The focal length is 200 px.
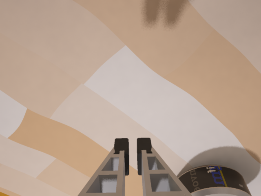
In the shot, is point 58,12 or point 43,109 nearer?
point 58,12

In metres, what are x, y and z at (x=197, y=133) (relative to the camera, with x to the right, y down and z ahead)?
(0.069, 0.037, 0.204)

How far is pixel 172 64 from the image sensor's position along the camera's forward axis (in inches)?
6.41

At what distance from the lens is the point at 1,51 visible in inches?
6.42

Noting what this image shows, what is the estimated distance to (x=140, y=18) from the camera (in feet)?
0.47

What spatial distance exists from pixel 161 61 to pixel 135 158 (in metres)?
0.12

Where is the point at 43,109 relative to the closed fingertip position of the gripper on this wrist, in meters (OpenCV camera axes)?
(-0.086, -0.021, 0.068)

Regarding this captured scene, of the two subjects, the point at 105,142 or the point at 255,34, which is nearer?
the point at 255,34

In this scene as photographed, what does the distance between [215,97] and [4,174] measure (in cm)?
27.2

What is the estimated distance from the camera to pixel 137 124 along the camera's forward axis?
201 millimetres

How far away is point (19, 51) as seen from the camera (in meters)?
0.16

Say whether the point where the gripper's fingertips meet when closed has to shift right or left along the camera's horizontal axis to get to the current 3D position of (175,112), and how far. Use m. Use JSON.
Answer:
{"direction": "right", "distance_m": 0.041}

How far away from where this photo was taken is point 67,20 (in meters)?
0.15

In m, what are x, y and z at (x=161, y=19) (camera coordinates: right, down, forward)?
(0.022, -0.056, 0.144)

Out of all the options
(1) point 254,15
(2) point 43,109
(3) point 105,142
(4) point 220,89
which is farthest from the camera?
(3) point 105,142

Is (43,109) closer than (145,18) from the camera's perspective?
No

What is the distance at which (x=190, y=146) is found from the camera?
0.705 ft

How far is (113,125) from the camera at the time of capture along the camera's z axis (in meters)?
0.20

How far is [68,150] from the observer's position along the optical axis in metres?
0.23

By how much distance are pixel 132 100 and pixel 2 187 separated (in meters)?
0.24

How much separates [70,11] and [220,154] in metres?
0.20

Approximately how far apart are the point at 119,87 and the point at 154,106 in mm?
37

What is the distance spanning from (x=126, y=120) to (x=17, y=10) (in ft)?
0.42

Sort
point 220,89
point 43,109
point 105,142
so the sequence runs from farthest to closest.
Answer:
point 105,142 → point 43,109 → point 220,89

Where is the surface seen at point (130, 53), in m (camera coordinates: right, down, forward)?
(0.000, -0.036, 0.159)

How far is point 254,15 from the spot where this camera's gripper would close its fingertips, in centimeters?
12.4
